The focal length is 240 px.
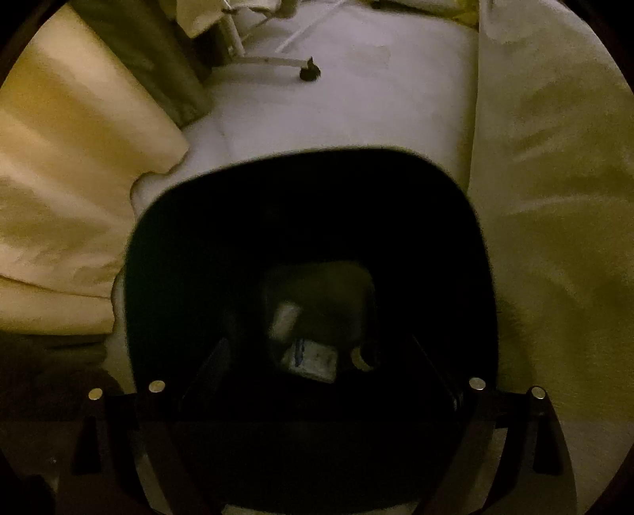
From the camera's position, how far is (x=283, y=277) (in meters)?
0.36

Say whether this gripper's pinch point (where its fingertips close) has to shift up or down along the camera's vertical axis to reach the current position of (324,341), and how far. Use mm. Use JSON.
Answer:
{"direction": "down", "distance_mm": 75}

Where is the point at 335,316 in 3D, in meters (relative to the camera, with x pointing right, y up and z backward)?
(0.026, -0.074, -0.353)

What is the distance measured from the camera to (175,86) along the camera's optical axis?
334mm

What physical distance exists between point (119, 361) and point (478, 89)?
1.03 meters

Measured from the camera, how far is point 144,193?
1.473 ft

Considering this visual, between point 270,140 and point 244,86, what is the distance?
0.22 m

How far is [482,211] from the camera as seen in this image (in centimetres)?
22.2

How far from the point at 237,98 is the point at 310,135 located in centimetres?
23.6

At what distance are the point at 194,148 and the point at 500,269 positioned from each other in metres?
0.58

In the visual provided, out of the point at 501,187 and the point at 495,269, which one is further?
the point at 501,187

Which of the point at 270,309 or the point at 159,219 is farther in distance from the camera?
the point at 270,309

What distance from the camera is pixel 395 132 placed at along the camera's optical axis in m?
0.42

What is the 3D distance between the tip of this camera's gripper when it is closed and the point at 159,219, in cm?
12.2

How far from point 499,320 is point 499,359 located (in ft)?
0.10

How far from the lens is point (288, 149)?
17.11 inches

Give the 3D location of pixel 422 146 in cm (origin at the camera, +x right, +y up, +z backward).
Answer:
(21.0, 23.9, -41.1)

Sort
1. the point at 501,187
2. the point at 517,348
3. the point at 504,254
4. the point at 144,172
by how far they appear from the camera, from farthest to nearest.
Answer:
the point at 144,172
the point at 501,187
the point at 504,254
the point at 517,348

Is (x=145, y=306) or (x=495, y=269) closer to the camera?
(x=145, y=306)

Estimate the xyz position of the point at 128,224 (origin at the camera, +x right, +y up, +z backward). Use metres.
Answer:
(-0.391, 0.087, -0.386)

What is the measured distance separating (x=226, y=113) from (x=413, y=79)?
0.47 meters

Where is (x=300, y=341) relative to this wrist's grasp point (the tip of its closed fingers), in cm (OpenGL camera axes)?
(-2.6, -7.4, -22.0)

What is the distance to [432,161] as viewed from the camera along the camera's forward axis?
40.5cm

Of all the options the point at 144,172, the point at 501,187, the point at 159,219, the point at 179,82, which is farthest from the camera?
the point at 144,172

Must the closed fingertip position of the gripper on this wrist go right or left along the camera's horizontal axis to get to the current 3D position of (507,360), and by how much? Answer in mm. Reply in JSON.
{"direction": "right", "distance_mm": 115}

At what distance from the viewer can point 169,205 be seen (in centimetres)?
12.9

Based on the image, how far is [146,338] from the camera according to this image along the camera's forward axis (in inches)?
4.93
